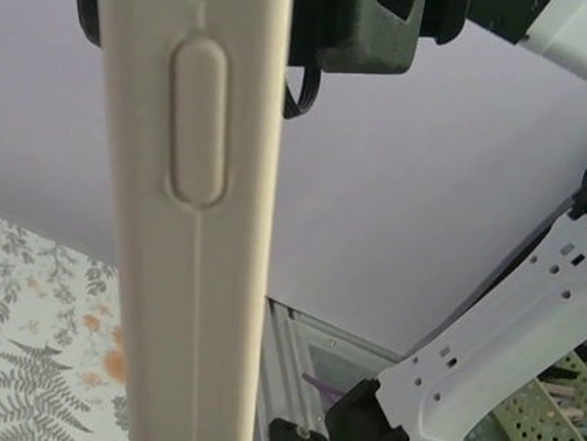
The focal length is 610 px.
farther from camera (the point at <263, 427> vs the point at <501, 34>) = The point at <263, 427>.
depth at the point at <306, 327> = 0.811m.
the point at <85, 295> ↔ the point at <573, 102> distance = 0.566m.
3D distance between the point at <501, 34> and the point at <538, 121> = 0.515m.
